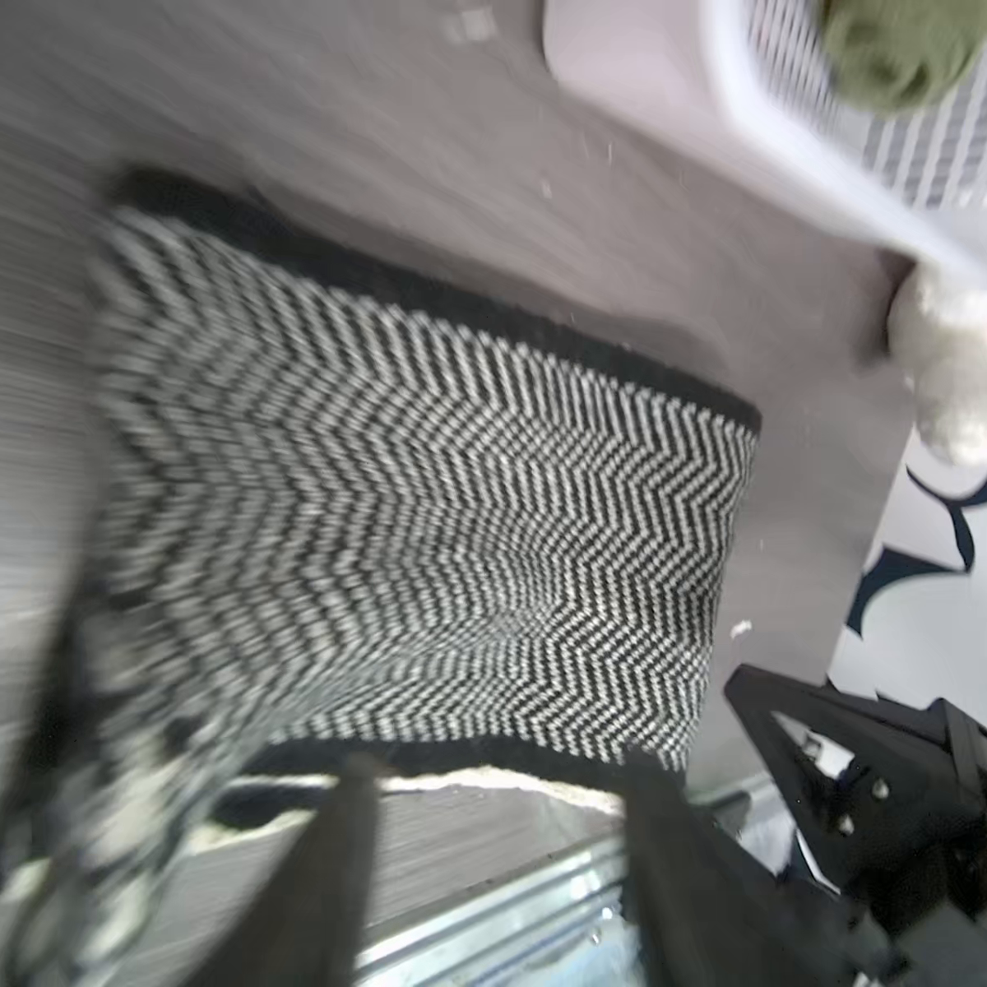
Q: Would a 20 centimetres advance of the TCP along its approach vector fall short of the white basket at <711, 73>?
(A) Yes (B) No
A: (B) No
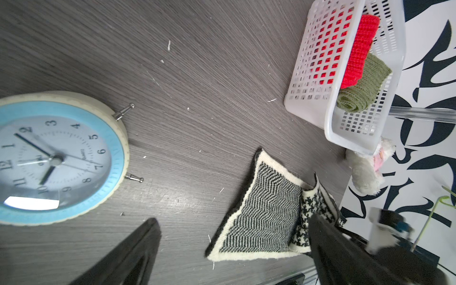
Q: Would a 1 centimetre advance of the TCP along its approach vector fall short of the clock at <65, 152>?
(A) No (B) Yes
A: (B) Yes
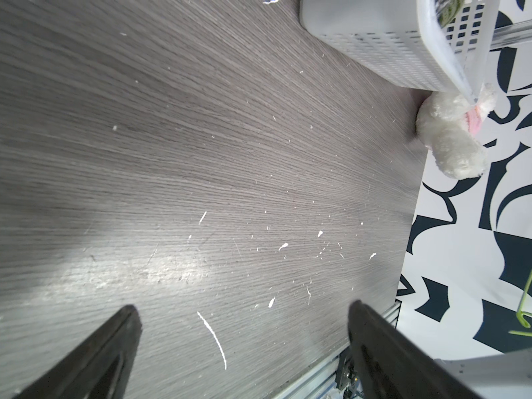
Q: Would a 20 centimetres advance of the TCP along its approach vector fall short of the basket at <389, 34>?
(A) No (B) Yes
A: (A) No
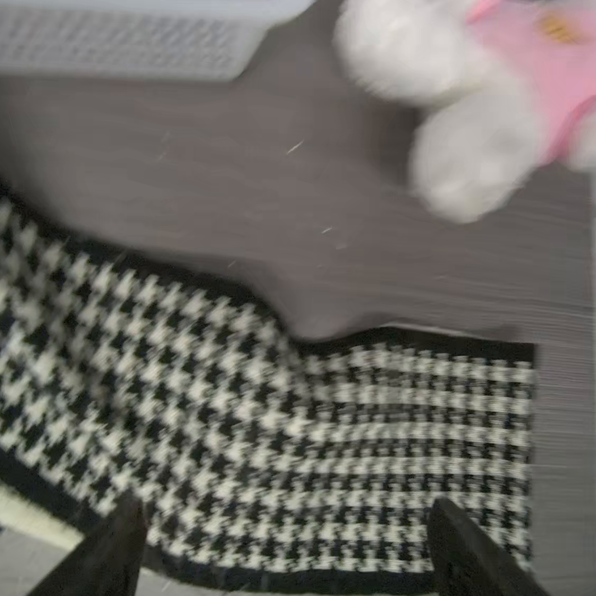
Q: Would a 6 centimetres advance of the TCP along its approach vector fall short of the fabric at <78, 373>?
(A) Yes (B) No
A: (A) Yes
